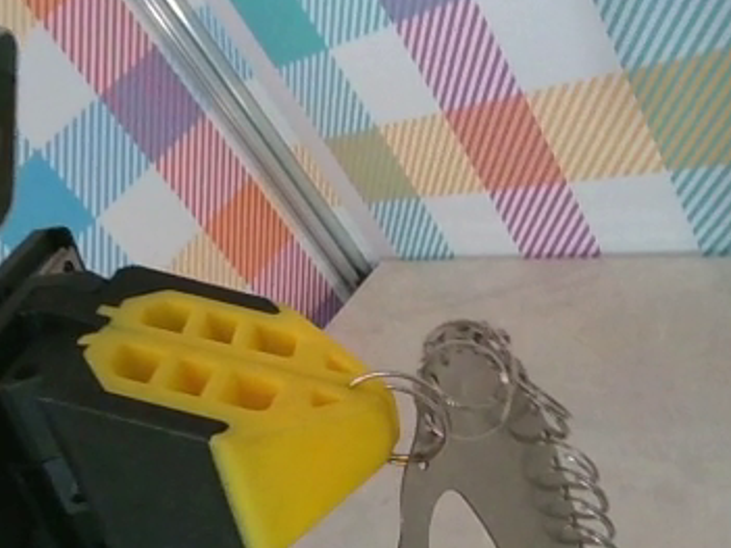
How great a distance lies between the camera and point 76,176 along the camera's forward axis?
2.637 ft

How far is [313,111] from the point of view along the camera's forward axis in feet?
2.827

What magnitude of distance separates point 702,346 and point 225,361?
20.15 inches

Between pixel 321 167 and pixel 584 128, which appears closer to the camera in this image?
pixel 584 128

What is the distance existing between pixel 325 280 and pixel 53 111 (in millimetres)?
375

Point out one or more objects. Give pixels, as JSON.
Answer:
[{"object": "keyring", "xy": [436, 411]}]

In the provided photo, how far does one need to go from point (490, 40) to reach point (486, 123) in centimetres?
8.3

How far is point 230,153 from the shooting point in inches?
36.21

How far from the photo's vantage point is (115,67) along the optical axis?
0.833m

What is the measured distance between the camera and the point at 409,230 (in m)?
0.906

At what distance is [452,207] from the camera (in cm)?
83.3

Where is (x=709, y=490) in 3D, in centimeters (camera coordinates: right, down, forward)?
(20.3, 13.0, 50.6)

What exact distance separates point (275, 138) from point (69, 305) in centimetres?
76.9

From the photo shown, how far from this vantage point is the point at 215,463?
14.7 centimetres

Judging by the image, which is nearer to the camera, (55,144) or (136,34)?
(55,144)

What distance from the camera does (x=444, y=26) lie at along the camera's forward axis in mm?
682

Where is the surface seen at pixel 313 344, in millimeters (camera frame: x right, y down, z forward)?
(-11, 15, 176)

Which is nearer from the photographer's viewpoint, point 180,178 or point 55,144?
point 55,144
